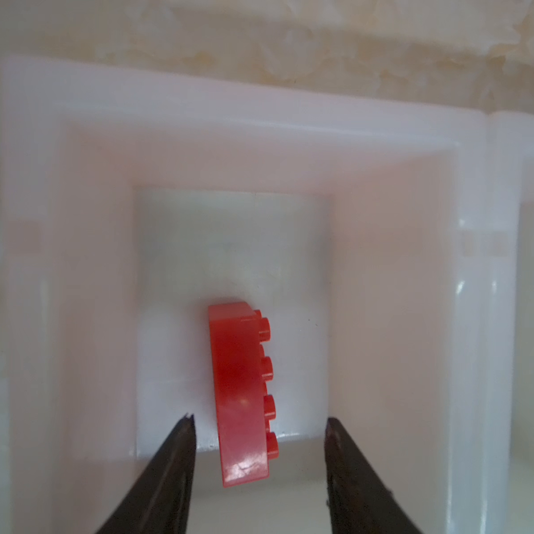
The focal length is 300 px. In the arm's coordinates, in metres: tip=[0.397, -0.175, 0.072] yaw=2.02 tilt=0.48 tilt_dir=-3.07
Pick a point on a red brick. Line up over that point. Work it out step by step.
Red brick: pixel (242, 393)
Going straight down, the gripper lands at: (245, 396)
Error right in the picture ≈ -0.001 m
Error up in the picture ≈ 0.000 m
Picture right, in the arm's axes = (cos(yaw), sin(yaw)) = (cos(2.02), sin(2.02)) = (-0.434, 0.901)
Picture up, in the arm's axes = (-sin(yaw), cos(yaw)) = (-0.901, -0.434)
Move = error right × picture right + error up × picture up = -0.001 × (-0.434, 0.901) + 0.000 × (-0.901, -0.434) = (0.000, -0.001) m
New position = tip + move = (0.397, -0.175) + (0.000, -0.001) = (0.397, -0.176) m
Distance to move = √(0.000² + (-0.001)²) = 0.001 m
Lined up to begin with (within 0.02 m)? 0.001 < 0.02, so yes
